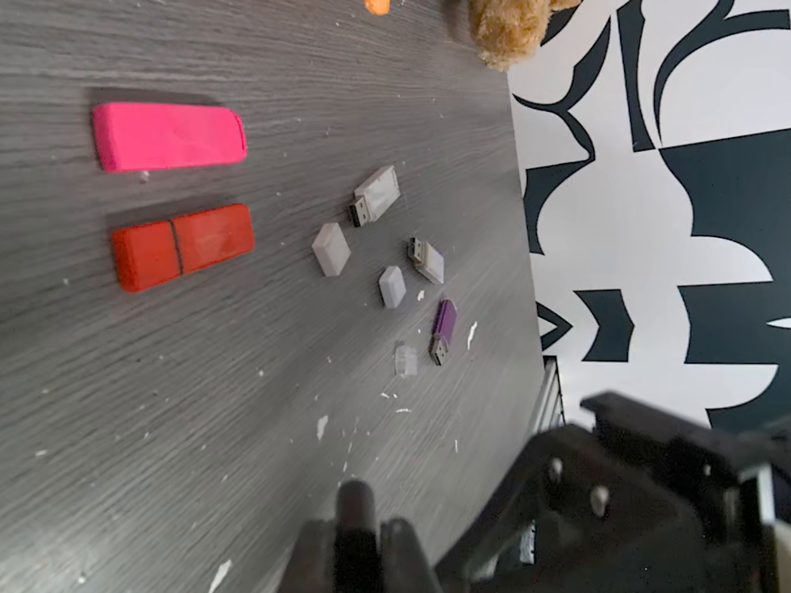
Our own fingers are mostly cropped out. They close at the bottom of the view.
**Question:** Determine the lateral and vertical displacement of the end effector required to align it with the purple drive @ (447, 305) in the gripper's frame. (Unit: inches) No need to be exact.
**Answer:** Move the gripper 3 inches to the right and 5 inches down.

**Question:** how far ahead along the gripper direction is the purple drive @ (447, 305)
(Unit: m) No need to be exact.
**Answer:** Still 0.27 meters.

